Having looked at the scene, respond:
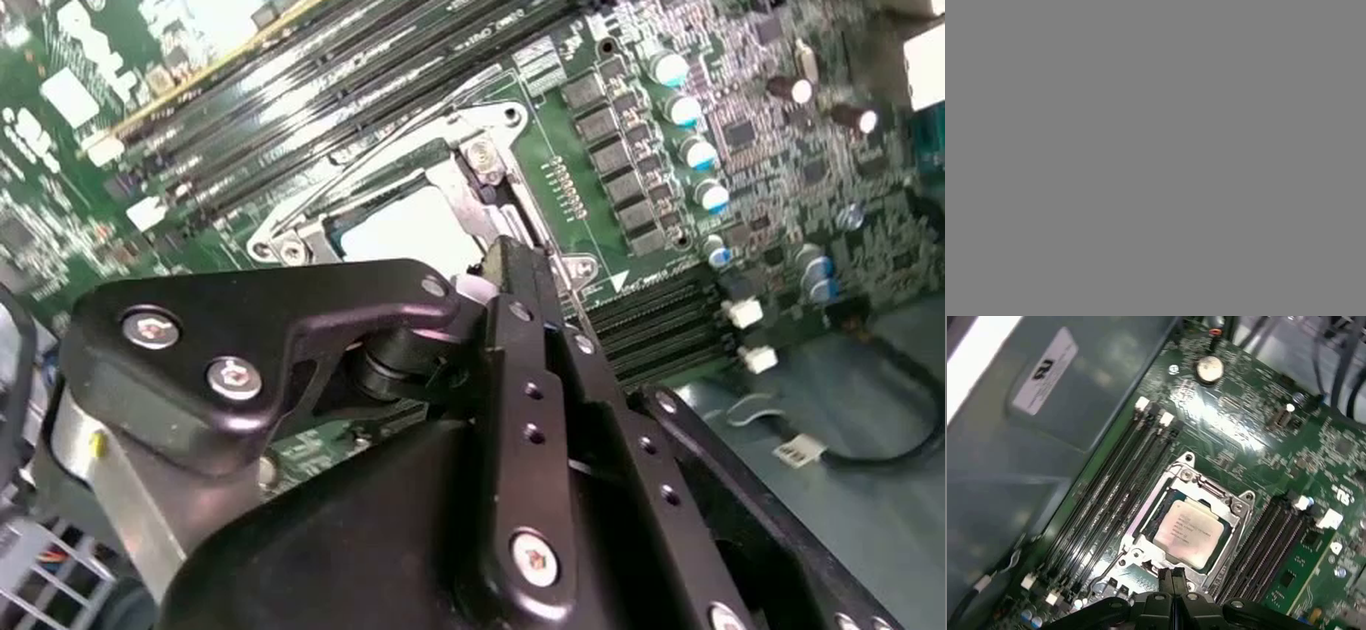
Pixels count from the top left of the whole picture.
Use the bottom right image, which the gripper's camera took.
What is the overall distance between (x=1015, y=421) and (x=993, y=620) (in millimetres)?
182

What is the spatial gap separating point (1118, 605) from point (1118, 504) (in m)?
0.103

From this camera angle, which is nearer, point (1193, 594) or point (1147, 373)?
point (1193, 594)

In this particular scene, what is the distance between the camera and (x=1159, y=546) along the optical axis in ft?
0.627

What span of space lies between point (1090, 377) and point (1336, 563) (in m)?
0.224

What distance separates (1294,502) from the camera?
0.620 ft

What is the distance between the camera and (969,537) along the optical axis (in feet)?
0.359

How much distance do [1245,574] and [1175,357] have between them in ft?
0.581

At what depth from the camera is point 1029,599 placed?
0.195 metres

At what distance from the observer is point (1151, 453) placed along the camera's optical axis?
0.649 feet

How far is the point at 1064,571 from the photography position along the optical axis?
19.3cm

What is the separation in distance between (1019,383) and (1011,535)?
0.355ft

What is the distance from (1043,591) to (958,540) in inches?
3.73

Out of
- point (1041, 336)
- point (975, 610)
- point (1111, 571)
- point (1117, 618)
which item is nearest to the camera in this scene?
point (1041, 336)

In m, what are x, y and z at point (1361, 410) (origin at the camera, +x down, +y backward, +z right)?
(-0.057, -0.220, 0.176)

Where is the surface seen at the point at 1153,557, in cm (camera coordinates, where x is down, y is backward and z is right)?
(6.0, -19.4, -0.2)

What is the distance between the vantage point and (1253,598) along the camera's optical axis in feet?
0.644

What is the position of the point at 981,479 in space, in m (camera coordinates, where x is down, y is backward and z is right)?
(0.001, -0.091, -0.062)

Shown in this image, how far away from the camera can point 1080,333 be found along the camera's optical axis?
0.092 metres

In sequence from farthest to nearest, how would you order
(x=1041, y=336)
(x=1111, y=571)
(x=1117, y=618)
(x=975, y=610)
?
(x=1111, y=571)
(x=975, y=610)
(x=1117, y=618)
(x=1041, y=336)

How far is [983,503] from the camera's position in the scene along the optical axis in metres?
0.102

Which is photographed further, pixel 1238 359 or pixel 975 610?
pixel 1238 359

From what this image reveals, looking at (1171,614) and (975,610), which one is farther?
(975,610)
